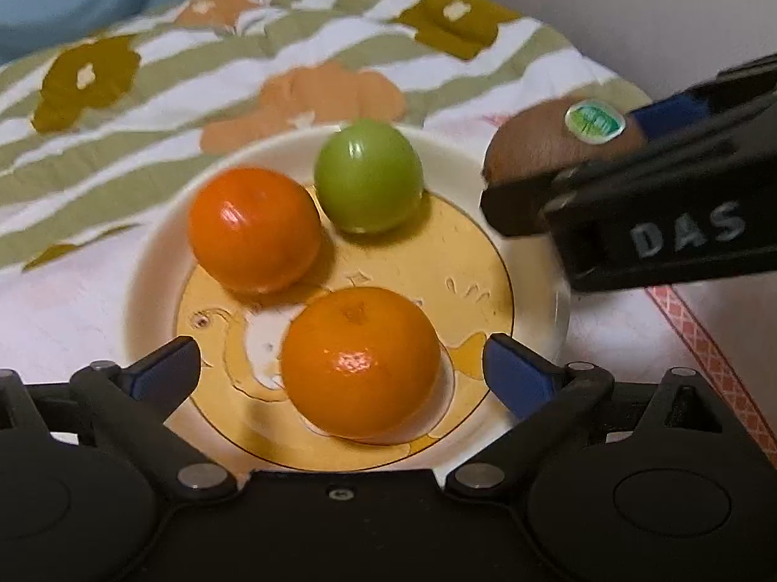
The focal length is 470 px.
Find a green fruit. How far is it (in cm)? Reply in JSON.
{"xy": [369, 177], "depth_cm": 21.6}
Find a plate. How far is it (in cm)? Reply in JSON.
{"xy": [161, 251], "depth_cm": 22.7}
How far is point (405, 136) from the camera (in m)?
0.25
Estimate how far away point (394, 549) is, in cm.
4.8
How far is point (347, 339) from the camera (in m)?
0.16
